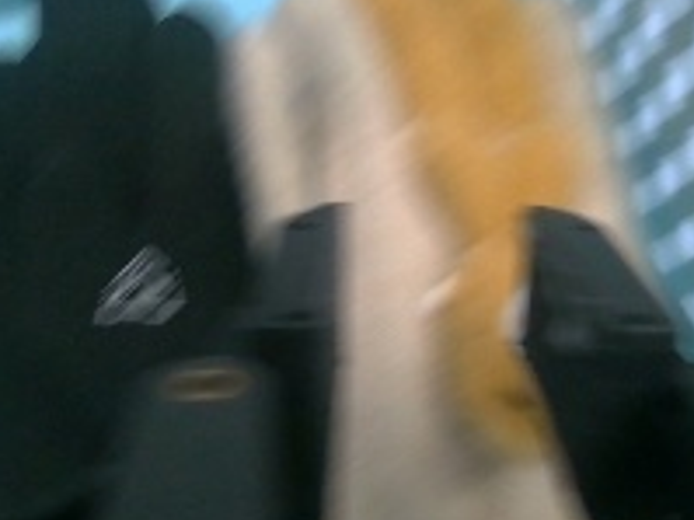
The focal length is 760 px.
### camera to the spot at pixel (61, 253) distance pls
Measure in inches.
I'd estimate 6.6in.

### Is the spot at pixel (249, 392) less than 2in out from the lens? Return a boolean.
False

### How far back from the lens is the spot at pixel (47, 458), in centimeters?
Looks like 16.1cm.

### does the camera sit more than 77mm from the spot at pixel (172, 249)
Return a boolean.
True

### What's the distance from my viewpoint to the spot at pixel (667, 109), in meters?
0.159m.

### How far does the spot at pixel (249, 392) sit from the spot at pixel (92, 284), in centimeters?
My estimate is 10.2cm.

